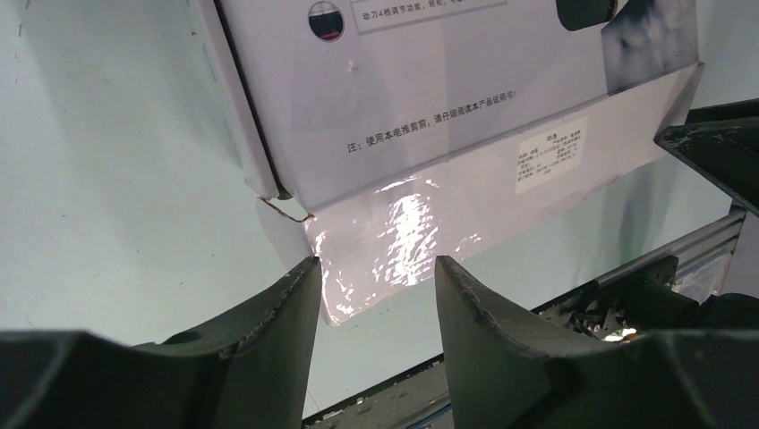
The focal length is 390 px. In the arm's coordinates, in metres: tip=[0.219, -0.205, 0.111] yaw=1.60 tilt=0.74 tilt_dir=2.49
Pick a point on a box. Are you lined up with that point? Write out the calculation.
Box: pixel (422, 81)
Where the gripper would land, going straight down: (366, 255)
Error right in the image ≈ 0.027 m
Error up in the image ≈ 0.067 m
Image right, in the arm's axes = (cos(yaw), sin(yaw)) = (cos(1.60), sin(1.60)) = (-0.029, 1.000)
Image up, in the arm's axes = (-sin(yaw), cos(yaw)) = (-1.000, -0.029)
Move = error right * image right + error up * image up = 0.027 * (-0.029, 1.000) + 0.067 * (-1.000, -0.029) = (-0.068, 0.025) m
Target = tip + move = (0.219, -0.205) + (-0.068, 0.025) = (0.151, -0.180) m
Distance to move = sqrt((-0.068)^2 + 0.025^2) = 0.072 m
Lined up (within 0.02 m)? 0.072 >= 0.02, so no
